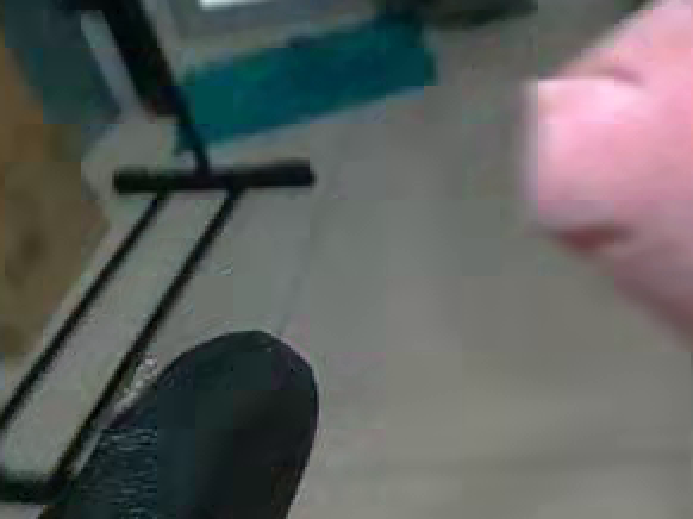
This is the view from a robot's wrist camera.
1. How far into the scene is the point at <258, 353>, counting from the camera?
9.5 cm
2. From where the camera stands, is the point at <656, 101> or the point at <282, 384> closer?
the point at <282, 384>
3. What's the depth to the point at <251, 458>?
8.4 cm
